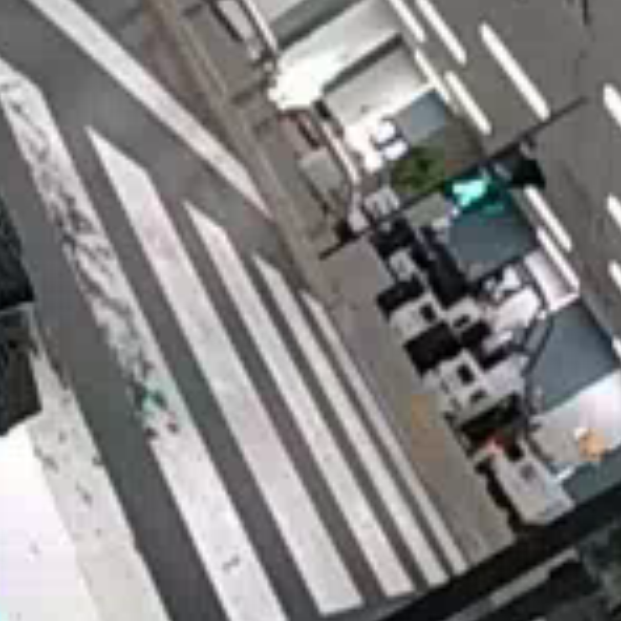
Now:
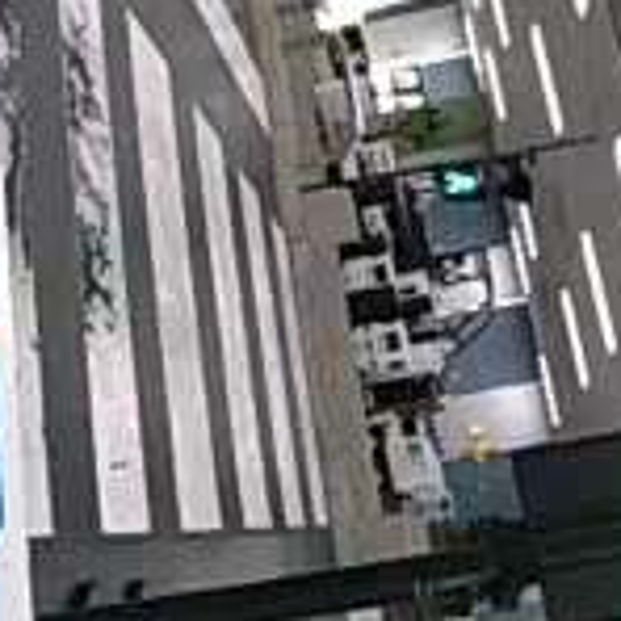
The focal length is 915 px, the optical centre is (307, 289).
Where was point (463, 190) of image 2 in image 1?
[476, 198]
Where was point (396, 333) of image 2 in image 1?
[465, 365]
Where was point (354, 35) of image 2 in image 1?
[319, 107]
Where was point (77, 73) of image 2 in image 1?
[55, 194]
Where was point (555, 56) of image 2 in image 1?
[513, 43]
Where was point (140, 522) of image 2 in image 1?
[274, 617]
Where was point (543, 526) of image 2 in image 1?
out of view
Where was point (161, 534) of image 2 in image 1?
out of view
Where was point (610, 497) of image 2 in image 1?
out of view
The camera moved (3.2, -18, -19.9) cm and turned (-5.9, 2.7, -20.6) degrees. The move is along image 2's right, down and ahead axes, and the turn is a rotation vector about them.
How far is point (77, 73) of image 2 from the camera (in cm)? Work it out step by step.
In image 1: (55, 194)
Lens distortion: small
Without the rotation = (55, 194) rotated by (5.9, -2.7, 20.6) degrees = (72, 3)
Disparity in y = 3 − 73 = -70 px
Pixels from centre = 3 − 289 = -286 px
Depth = (focal length × move down − pixels from centre × move ahead) ÷ disparity = (915 × (-18) − (-286) × (-19.9)) ÷ (-70) = (-16470 − 5691.4) ÷ (-70) = -22161.4 ÷ (-70) = 316.6 cm
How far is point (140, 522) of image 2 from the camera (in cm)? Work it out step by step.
In image 1: (274, 617)
Lens distortion: small
Without the rotation = (274, 617) rotated by (5.9, -2.7, 20.6) degrees = (139, 479)
Disparity in y = 479 − 522 = -43 px
Pixels from centre = 479 − 289 = 190 px
Depth = (focal length × move down − pixels from centre × move ahead) ÷ disparity = (915 × (-18) − 190 × (-19.9)) ÷ (-43) = (-16470 − (-3781)) ÷ (-43) = -12689 ÷ (-43) = 295.1 cm
